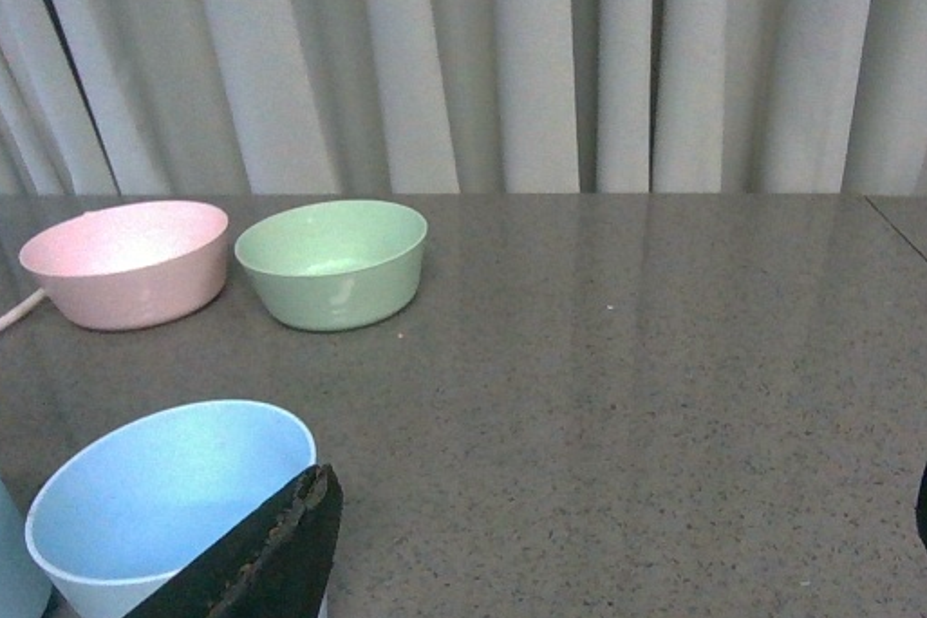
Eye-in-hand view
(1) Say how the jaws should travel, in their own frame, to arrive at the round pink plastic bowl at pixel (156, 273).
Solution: left by 23.8 centimeters, down by 11.6 centimeters, forward by 29.5 centimeters
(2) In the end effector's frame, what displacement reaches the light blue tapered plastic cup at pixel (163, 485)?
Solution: left by 13.7 centimeters, down by 9.7 centimeters, forward by 10.1 centimeters
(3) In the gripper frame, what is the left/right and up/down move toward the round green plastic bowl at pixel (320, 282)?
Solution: left by 13.7 centimeters, down by 11.3 centimeters
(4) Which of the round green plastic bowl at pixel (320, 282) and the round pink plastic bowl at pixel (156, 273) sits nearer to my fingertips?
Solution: the round green plastic bowl
